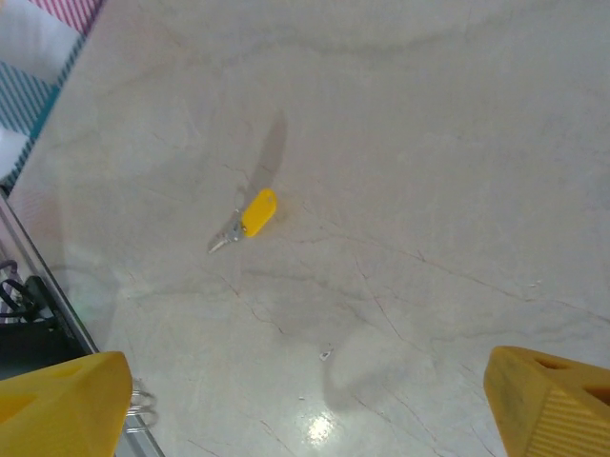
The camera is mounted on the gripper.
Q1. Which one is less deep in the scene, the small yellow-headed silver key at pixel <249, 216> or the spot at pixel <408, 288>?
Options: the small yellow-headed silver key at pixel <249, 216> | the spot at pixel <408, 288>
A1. the spot at pixel <408, 288>

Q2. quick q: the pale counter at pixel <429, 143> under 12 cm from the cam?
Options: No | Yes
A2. No

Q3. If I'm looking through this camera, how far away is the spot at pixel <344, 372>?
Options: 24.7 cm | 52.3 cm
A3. 24.7 cm

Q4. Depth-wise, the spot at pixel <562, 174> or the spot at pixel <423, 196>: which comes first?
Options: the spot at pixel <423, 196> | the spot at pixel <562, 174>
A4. the spot at pixel <562, 174>

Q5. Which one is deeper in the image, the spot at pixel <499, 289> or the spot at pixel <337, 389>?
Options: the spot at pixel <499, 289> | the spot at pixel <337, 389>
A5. the spot at pixel <337, 389>

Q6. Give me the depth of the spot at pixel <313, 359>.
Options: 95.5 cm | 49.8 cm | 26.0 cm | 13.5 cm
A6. 26.0 cm

